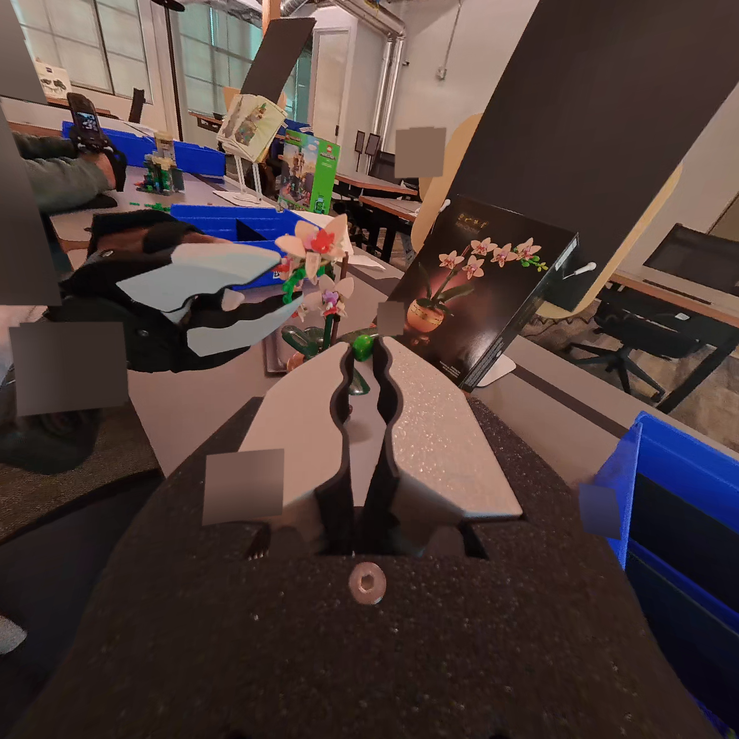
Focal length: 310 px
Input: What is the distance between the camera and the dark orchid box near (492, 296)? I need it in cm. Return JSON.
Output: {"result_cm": 41.7}
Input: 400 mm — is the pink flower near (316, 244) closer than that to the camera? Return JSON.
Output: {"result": true}
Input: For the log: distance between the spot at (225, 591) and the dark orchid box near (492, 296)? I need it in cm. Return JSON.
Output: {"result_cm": 43.4}
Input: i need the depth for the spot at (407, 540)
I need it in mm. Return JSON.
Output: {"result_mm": 294}
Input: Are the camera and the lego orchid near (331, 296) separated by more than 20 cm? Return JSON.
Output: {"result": true}
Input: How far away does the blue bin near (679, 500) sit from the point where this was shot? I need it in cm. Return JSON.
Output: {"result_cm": 30.1}
